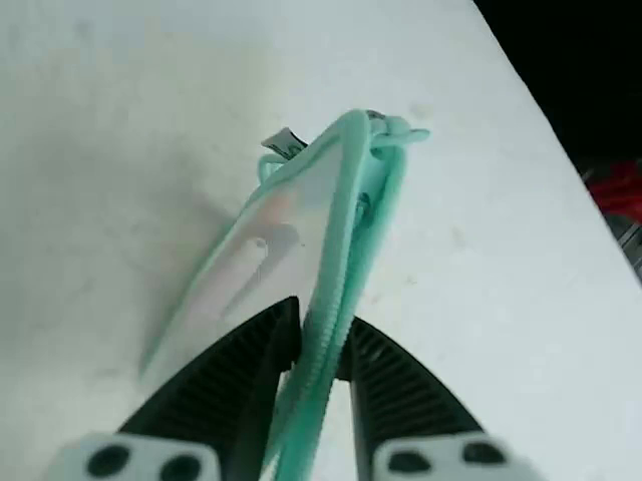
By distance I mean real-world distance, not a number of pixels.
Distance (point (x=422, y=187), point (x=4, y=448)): 32 centimeters.
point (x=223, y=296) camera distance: 28 centimeters.
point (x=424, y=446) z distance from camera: 8 centimeters.
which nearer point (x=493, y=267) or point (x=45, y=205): Point (x=45, y=205).
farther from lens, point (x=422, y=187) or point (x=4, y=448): Point (x=422, y=187).
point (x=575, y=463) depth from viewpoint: 38 centimeters.
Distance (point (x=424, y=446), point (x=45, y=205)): 27 centimeters.
